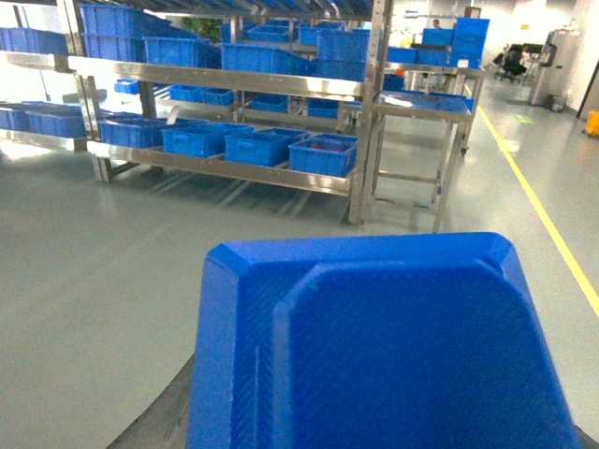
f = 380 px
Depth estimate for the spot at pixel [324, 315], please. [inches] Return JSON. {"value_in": 2.3}
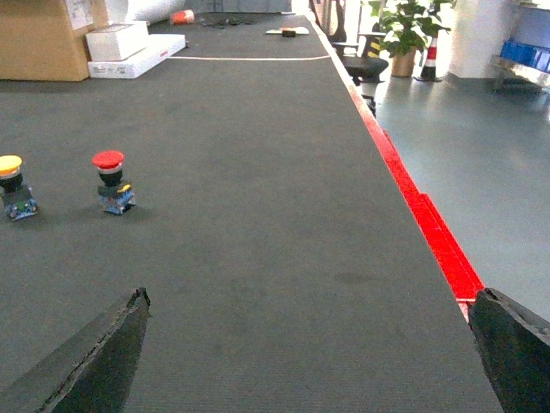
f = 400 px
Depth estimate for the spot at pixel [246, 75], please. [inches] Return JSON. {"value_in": 48.5}
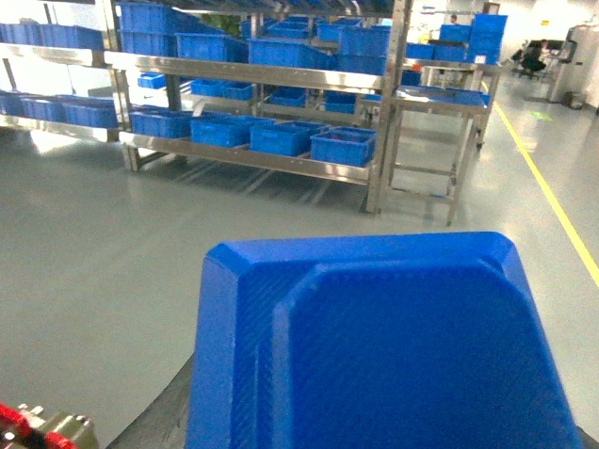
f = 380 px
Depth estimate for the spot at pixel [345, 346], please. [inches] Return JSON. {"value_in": 2.3}
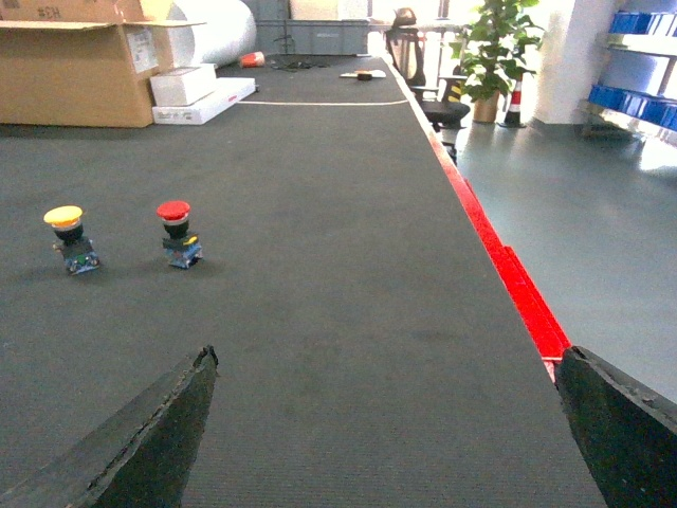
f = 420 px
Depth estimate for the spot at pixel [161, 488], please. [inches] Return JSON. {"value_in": 3.0}
